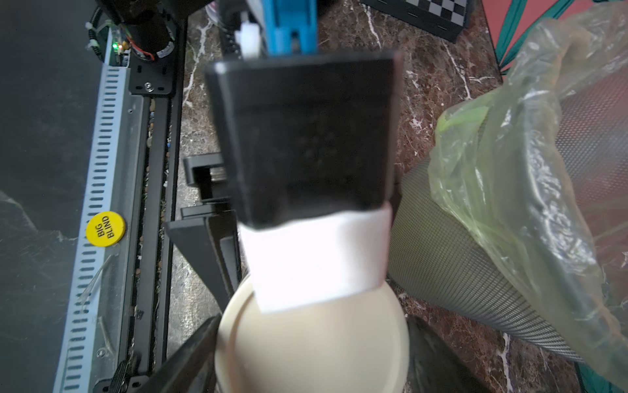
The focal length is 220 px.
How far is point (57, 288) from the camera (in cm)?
31.4
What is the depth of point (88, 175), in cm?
34.9
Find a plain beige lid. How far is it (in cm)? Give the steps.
Location: (293, 359)
Opposite edges: (218, 335), (408, 335)
Size in pixels = 408 - 218 = 190 px
Real size ≈ 7.7 cm
Distance from the camera = focal length × real size / size in pixels = 220 × 7.7 / 190 = 8.9 cm
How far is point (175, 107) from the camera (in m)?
0.397
